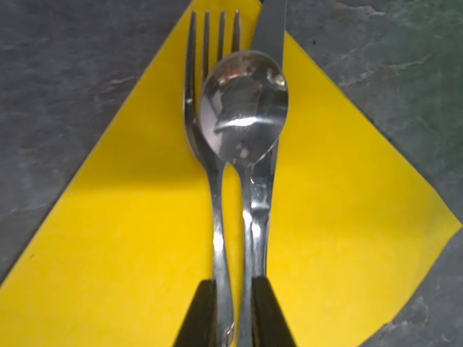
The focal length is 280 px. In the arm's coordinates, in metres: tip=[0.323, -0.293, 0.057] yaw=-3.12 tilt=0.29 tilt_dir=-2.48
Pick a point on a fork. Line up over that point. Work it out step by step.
Fork: pixel (218, 220)
Spot straight below the gripper: (205, 227)
Gap right in the image ≈ 0.007 m
Gap up in the image ≈ 0.004 m
Image right, in the arm's axes = (cos(yaw), sin(yaw)) = (cos(-3.12), sin(-3.12)) = (-1.000, -0.022)
Image up, in the arm's axes = (-sin(yaw), cos(yaw)) = (0.022, -1.000)
Move = gap right · image right + gap up · image up = 0.007 · (-1.000, -0.022) + 0.004 · (0.022, -1.000) = (-0.007, -0.004) m
Target = tip + move = (0.323, -0.293) + (-0.007, -0.004) = (0.316, -0.297) m
Length of the move = √((-0.007)² + (-0.004)²) = 0.008 m
Lined up to begin with (within 0.02 m)? 0.008 < 0.02, so yes
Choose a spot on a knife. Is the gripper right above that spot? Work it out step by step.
Knife: pixel (271, 18)
Spot straight below the gripper: (205, 227)
Gap right in the image ≈ 0.028 m
Gap up in the image ≈ 0.086 m
Image right, in the arm's axes = (cos(yaw), sin(yaw)) = (cos(-3.12), sin(-3.12)) = (-1.000, -0.022)
Image up, in the arm's axes = (-sin(yaw), cos(yaw)) = (0.022, -1.000)
Move = gap right · image right + gap up · image up = 0.028 · (-1.000, -0.022) + 0.086 · (0.022, -1.000) = (-0.026, -0.087) m
Target = tip + move = (0.323, -0.293) + (-0.026, -0.087) = (0.297, -0.380) m
Length of the move = √((-0.026)² + (-0.087)²) = 0.091 m
Lined up (within 0.02 m)? 0.091 ≥ 0.02, so no
